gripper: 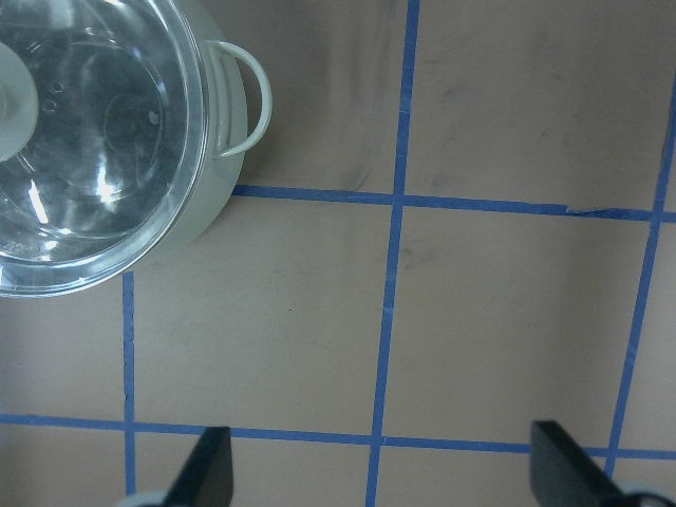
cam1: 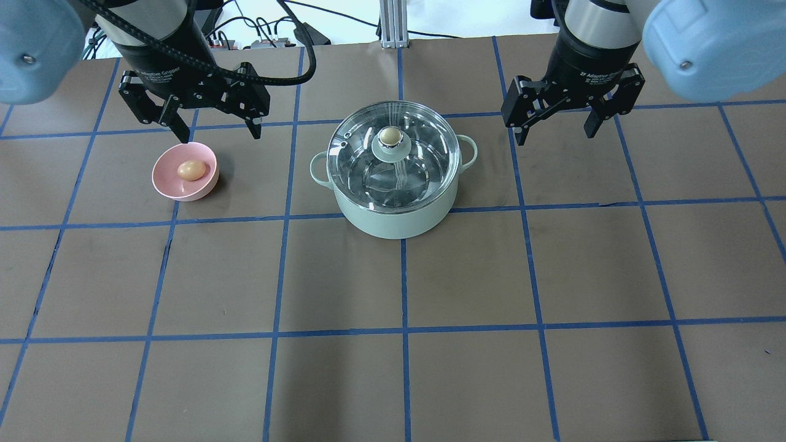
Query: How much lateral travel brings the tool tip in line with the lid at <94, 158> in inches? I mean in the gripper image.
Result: 8.3 in left.
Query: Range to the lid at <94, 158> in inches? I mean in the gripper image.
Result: 15.4 in.
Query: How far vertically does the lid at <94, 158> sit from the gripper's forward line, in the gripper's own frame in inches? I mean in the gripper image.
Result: 4.4 in up.
